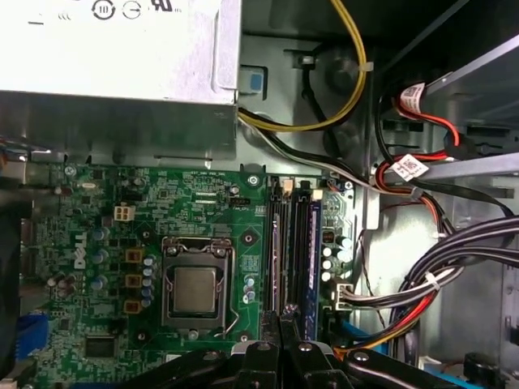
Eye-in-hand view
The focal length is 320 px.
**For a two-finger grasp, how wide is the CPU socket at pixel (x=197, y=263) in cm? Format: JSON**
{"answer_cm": 4.8}

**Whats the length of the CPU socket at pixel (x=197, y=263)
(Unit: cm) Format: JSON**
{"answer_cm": 6.7}

